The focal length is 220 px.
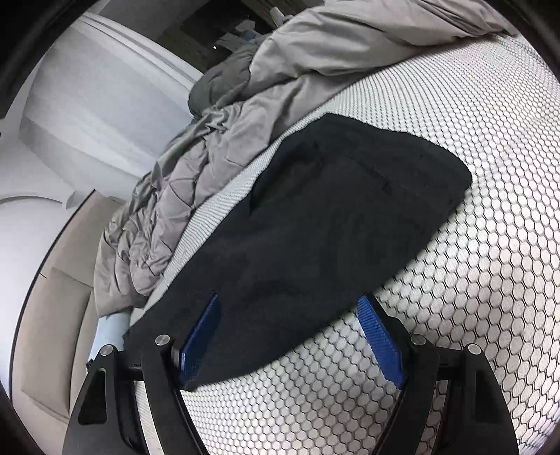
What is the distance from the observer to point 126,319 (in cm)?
75.2

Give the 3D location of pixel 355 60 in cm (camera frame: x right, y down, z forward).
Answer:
(13.0, -33.8, 28.7)

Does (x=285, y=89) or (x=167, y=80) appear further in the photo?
(x=167, y=80)

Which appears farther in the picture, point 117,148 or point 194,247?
point 117,148

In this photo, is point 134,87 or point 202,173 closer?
point 202,173

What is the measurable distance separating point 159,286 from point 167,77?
74.75 inches

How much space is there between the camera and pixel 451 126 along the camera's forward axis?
0.458ft

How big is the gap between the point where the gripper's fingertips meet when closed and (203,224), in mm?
427

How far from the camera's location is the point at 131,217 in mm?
773

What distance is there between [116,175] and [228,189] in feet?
6.98

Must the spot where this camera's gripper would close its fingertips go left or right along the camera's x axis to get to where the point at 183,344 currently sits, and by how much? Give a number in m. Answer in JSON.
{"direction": "left", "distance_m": 0.041}

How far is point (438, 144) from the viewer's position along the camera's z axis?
0.14 meters

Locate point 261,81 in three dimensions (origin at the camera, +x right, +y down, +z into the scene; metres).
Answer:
(-0.063, -0.386, 0.424)

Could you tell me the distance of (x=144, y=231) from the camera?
715mm

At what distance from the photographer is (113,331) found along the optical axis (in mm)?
672

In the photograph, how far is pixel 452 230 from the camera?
10.9 cm

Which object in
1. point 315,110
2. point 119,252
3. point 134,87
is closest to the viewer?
point 315,110

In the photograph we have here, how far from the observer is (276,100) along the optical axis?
1.348ft

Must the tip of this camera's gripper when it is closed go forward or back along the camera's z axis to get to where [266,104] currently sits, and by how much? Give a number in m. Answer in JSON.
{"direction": "forward", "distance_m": 0.295}

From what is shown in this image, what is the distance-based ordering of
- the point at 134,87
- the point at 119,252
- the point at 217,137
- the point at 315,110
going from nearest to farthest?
the point at 315,110 → the point at 217,137 → the point at 119,252 → the point at 134,87

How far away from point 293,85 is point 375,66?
0.19 m

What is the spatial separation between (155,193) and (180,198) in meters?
0.29

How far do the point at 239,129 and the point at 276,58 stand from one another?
0.20m

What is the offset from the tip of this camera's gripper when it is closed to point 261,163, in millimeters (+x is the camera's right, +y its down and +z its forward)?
(-51, -184, 281)

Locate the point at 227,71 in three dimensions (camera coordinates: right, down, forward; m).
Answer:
(-0.177, -0.495, 0.477)

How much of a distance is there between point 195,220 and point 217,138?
0.24 metres

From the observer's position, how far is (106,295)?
2.352ft
